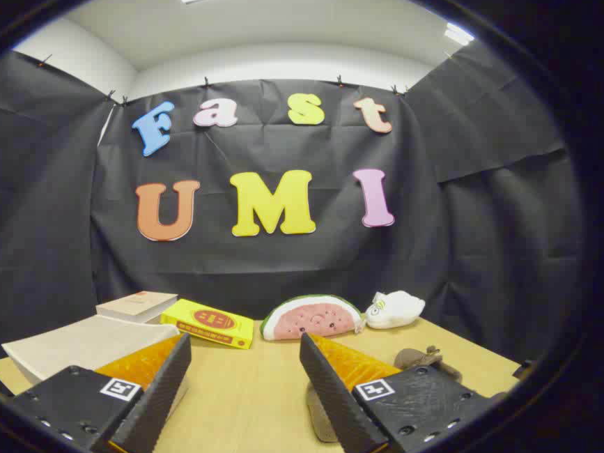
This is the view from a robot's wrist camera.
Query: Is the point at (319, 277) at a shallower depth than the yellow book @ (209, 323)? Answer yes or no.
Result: no
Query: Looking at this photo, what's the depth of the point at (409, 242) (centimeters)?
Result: 102.8 cm
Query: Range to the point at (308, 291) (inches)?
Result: 36.4 in
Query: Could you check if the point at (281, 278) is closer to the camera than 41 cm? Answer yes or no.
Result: no
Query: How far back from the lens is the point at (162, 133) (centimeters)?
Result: 92.4 cm
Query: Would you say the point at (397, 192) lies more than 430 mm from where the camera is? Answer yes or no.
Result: yes
